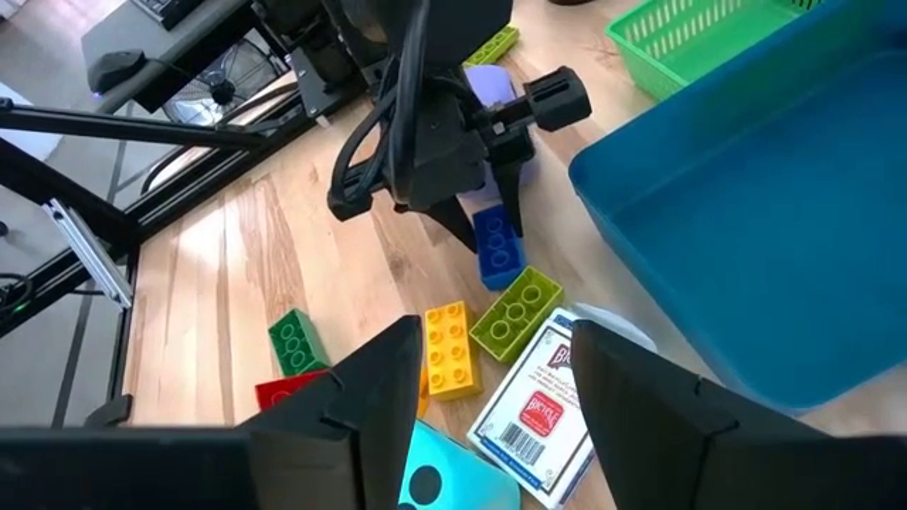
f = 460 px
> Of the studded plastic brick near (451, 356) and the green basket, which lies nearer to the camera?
The studded plastic brick
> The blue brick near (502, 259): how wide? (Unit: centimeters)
Roughly 3.4 cm
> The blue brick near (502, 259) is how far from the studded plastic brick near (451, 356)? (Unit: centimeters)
Roughly 8.1 cm
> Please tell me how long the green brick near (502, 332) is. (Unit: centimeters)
Roughly 6.4 cm
